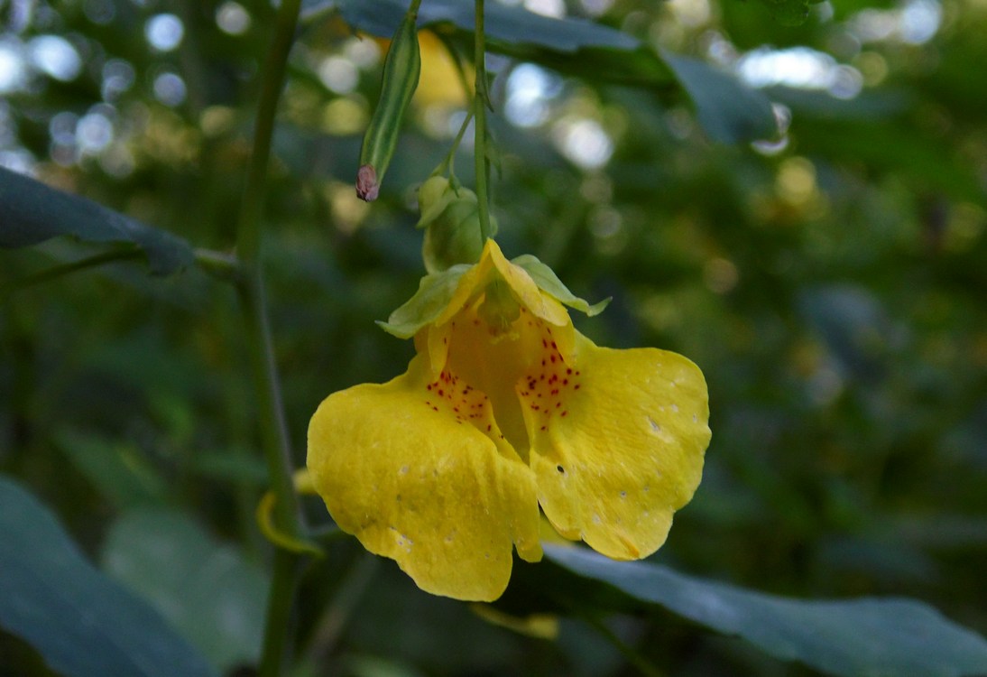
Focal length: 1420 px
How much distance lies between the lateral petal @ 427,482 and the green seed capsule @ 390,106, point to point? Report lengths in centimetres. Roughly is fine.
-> 3cm
